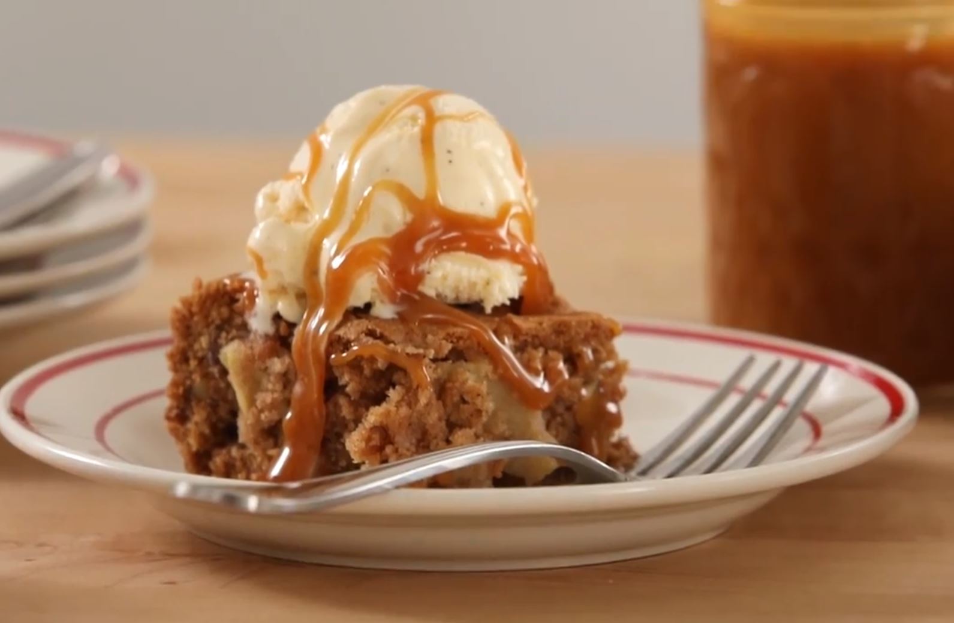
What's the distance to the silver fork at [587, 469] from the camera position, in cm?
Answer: 47.7 cm.
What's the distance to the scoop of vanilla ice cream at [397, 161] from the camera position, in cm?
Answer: 49.2 cm.
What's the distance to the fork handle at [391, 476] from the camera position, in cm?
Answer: 42.9 cm.
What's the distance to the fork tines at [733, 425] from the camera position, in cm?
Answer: 52.3 cm.
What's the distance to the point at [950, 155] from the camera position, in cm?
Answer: 57.1 cm.
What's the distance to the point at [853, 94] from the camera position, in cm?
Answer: 57.1 cm.
